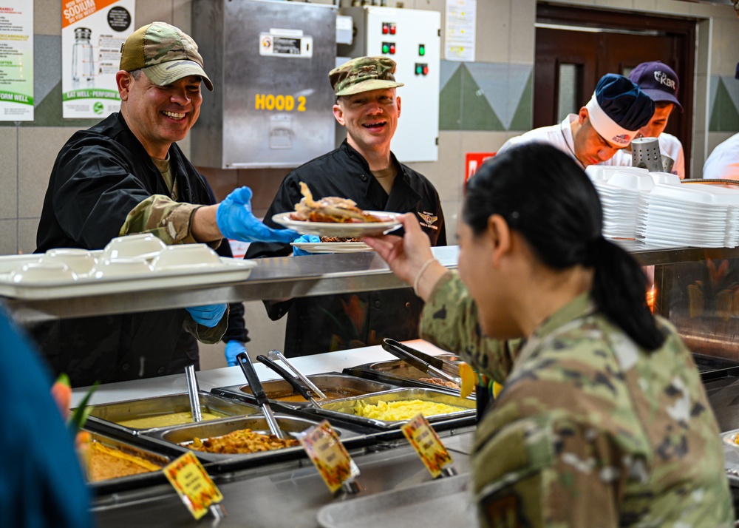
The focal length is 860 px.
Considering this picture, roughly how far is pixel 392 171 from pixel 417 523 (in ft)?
7.18

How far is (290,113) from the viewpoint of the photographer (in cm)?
448

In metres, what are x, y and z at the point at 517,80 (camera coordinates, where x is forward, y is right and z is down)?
(5.67, 0.98, -1.21)

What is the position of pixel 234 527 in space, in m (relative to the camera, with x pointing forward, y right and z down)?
(1.53, -0.24, 0.47)

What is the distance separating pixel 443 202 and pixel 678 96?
2740 mm

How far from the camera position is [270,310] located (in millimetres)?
2541

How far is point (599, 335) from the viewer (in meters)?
1.12

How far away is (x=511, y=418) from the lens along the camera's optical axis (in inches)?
40.8

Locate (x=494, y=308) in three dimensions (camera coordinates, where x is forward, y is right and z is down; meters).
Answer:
(1.24, 0.18, 0.06)

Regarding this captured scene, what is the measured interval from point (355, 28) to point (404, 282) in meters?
3.27

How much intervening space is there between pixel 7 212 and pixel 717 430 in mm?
3611

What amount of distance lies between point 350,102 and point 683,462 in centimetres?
260

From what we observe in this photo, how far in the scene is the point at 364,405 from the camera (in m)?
2.21

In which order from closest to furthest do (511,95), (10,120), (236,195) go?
(236,195), (10,120), (511,95)

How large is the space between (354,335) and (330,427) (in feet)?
3.55

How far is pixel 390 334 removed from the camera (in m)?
2.77

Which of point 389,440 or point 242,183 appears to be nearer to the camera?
point 389,440

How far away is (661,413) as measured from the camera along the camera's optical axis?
1102mm

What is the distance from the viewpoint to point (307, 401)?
2203 millimetres

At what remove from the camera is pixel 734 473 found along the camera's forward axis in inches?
74.3

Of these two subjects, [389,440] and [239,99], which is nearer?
[389,440]

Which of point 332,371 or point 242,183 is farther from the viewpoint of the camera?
point 242,183

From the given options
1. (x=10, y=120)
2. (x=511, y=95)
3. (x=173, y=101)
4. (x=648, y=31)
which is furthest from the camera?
(x=648, y=31)
